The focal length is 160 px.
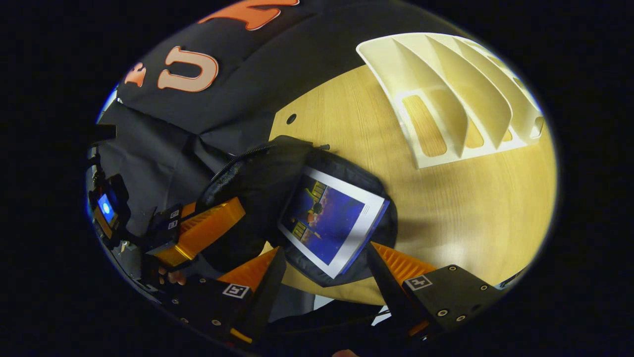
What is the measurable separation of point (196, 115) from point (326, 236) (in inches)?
32.88

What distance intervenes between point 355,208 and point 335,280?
0.176 m

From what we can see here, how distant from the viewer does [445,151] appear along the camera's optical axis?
0.209m

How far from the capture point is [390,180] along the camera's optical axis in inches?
10.81

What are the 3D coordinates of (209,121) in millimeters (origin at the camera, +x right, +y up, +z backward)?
(-554, 355, -620)

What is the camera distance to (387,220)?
243mm

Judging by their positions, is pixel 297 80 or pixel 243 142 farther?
pixel 243 142

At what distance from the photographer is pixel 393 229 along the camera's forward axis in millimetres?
238

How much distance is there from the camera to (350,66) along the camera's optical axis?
408 millimetres

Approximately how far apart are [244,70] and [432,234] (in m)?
0.708

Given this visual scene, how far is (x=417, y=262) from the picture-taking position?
0.095 meters

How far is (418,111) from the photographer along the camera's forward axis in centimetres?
25.0

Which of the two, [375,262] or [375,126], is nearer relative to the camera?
[375,262]

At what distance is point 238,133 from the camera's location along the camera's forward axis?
2.566ft

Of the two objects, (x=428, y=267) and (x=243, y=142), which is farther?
(x=243, y=142)

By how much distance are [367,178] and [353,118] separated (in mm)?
204

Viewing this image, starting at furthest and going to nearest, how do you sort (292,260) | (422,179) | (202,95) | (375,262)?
(202,95) → (292,260) → (422,179) → (375,262)

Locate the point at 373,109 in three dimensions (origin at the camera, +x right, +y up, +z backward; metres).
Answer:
(0.138, 0.205, -0.340)

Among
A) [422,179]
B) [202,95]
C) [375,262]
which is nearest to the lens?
[375,262]

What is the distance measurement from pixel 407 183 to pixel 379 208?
82 millimetres

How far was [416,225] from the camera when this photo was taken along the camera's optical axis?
21.9cm

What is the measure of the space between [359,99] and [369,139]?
0.160m

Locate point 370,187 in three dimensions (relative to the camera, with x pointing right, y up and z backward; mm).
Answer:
(93, -11, -267)
